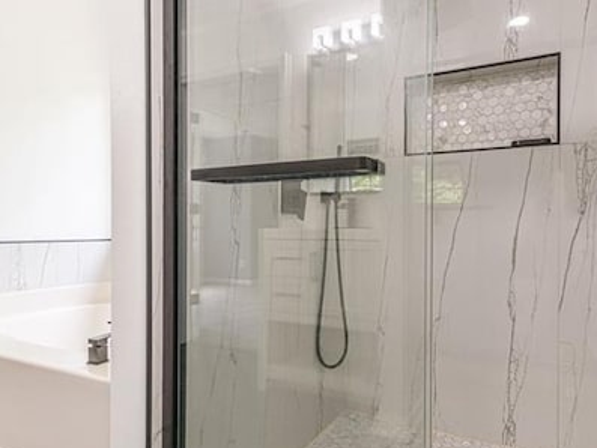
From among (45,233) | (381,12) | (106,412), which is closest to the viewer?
(381,12)

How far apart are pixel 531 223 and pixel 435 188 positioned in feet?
1.54

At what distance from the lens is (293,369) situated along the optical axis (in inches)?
55.6

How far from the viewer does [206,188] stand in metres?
1.38

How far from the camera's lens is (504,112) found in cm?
202

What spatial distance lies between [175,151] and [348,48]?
23.8 inches

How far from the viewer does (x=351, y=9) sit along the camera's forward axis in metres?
1.33

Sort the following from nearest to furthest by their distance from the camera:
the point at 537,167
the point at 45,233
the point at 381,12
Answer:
the point at 381,12 → the point at 537,167 → the point at 45,233

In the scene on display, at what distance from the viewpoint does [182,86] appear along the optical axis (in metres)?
1.34

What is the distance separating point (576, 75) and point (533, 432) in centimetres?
159

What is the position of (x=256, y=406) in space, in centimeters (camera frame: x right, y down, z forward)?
(-13, 59, 142)

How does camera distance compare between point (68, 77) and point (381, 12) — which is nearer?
point (381, 12)

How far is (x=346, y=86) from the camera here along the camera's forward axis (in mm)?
1315

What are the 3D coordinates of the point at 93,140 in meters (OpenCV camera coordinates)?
(-1.57, -0.64, 3.51)

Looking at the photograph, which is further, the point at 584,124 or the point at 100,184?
the point at 100,184

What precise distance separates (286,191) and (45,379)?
1261 millimetres

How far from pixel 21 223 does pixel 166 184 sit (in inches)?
88.2

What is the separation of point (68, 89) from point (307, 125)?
2670 millimetres

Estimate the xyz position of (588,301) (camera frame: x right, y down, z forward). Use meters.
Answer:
(1.25, 0.33, 1.80)

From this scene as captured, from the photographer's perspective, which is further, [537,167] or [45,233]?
[45,233]

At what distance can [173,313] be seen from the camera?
1319 millimetres

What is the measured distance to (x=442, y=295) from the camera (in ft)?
6.96

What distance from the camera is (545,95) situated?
6.34 ft
